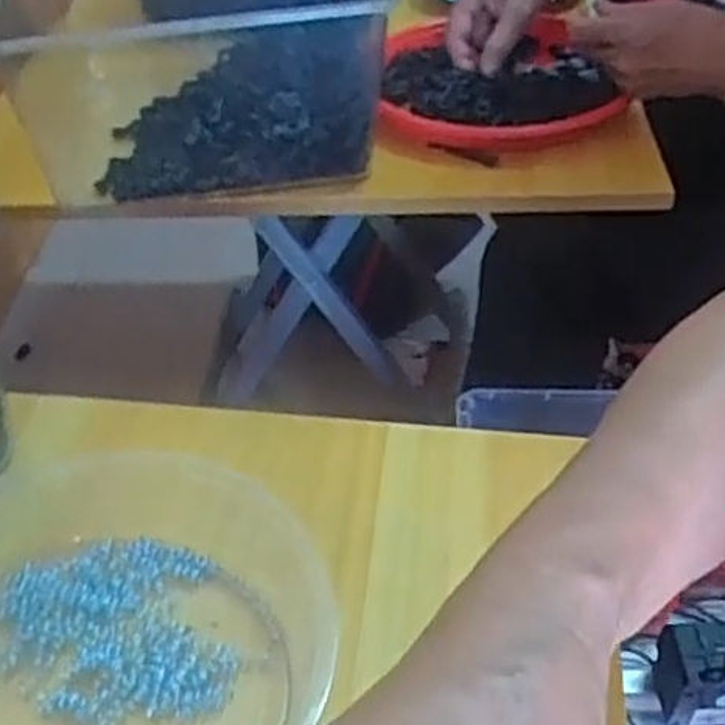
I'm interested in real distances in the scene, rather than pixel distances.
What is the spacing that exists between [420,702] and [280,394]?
119.0 centimetres

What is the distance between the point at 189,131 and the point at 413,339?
611 mm

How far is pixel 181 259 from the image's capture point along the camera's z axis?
1.445m

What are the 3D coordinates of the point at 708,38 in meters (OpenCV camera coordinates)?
(0.253, -0.238, 0.713)

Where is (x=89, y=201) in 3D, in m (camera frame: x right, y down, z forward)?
(-0.221, -0.130, 0.750)

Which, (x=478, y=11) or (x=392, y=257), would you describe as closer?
(x=478, y=11)

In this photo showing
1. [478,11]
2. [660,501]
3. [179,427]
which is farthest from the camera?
[478,11]

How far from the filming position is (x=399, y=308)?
131.3 centimetres

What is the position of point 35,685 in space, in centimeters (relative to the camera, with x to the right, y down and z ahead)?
(-13.4, 13.2, 37.4)

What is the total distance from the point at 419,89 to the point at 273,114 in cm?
15.7

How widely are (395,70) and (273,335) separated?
54.5 cm

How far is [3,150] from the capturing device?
2.319 ft

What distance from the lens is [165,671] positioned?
0.376 metres

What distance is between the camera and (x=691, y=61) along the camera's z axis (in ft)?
2.402

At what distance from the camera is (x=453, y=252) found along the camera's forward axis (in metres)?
1.255

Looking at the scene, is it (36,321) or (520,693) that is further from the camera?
(36,321)

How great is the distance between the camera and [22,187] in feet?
2.389

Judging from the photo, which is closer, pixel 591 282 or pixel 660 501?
pixel 660 501

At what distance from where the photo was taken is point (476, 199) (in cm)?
72.8

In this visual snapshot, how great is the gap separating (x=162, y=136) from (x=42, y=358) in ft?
2.217

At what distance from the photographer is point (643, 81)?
2.490 ft

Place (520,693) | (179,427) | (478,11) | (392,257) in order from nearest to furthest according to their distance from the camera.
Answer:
(520,693)
(179,427)
(478,11)
(392,257)

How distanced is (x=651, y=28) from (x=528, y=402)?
0.299 metres
